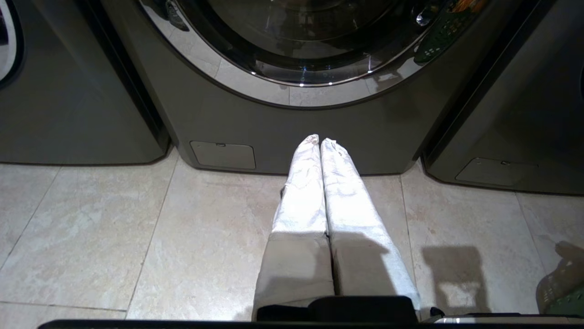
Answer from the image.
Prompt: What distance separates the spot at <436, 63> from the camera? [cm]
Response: approx. 53.7 cm

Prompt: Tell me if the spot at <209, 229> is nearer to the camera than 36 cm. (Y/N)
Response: N

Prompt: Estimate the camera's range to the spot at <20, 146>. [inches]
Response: approx. 30.9 in

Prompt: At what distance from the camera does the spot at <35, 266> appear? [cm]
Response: approx. 73.1 cm

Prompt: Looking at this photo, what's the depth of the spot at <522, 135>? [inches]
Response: approx. 26.0 in

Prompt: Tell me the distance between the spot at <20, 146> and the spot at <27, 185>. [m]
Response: approx. 0.126 m

